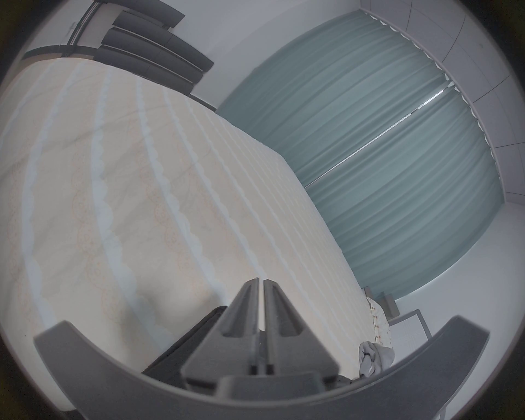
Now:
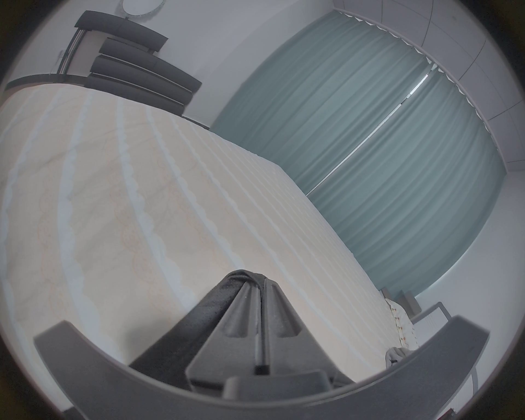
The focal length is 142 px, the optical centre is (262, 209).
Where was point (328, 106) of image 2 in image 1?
[339, 103]
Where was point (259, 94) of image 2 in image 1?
[271, 81]
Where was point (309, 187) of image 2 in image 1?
[308, 180]
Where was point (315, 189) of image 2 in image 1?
[314, 183]
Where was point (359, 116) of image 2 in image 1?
[367, 119]
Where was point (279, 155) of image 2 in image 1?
[283, 145]
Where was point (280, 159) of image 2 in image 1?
[284, 149]
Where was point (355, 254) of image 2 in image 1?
[343, 250]
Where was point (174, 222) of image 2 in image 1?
[195, 204]
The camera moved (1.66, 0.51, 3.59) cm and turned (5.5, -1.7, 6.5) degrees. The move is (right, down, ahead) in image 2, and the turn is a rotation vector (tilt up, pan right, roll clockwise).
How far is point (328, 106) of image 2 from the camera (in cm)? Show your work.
Same point in image 1: (339, 103)
Lens distortion: too large to triangulate
Depth ≈ 111.9 cm
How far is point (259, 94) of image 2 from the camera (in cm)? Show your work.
Same point in image 1: (271, 81)
Lens distortion: too large to triangulate
Depth ≈ 142.0 cm
